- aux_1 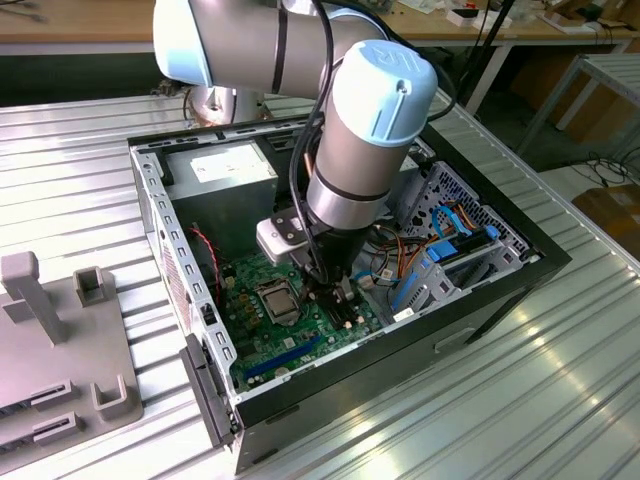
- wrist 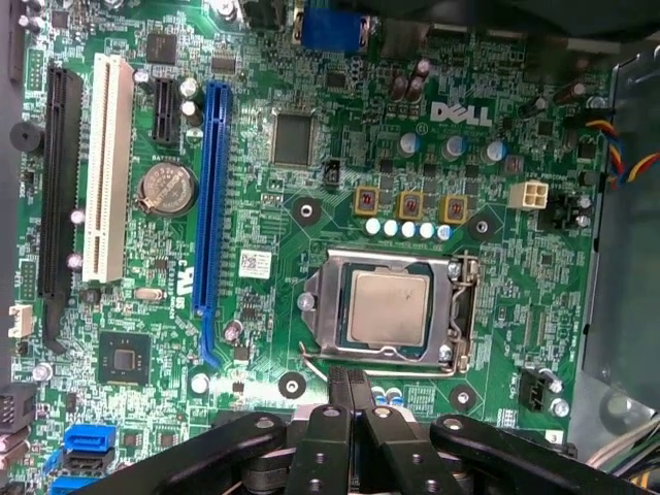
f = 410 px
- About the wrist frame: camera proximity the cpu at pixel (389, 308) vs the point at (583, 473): point at (583, 473)
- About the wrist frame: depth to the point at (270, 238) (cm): 17.1
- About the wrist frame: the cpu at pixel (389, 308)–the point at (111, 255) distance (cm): 11.3
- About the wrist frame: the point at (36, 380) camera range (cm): 17.1
